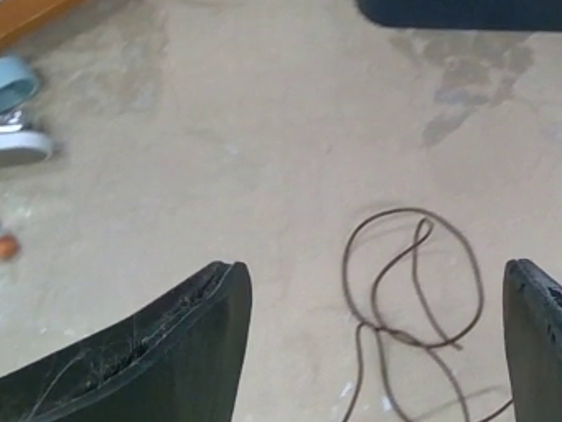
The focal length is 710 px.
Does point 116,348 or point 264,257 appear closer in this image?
point 116,348

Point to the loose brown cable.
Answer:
[422, 335]

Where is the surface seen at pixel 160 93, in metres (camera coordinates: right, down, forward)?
(-0.064, -0.065, 0.403)

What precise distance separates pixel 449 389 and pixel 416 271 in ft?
0.21

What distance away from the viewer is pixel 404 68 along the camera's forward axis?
1.330 ft

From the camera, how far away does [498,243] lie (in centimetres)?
37.9

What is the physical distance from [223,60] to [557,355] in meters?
0.34

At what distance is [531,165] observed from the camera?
389mm

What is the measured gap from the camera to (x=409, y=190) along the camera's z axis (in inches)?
15.23

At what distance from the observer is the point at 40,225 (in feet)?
1.27

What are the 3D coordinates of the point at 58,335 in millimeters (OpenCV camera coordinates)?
(-105, 59, 373)

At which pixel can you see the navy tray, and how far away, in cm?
[510, 2], 37.7 cm

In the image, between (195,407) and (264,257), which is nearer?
(195,407)

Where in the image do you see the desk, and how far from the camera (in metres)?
(196,134), 0.397 metres

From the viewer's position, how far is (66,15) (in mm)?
416

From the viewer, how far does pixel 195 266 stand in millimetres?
380

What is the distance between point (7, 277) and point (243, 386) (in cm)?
12.8

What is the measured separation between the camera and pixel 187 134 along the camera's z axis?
39.7 centimetres

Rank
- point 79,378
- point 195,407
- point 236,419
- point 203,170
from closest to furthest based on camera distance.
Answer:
point 79,378 < point 195,407 < point 236,419 < point 203,170

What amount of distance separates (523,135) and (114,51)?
236mm
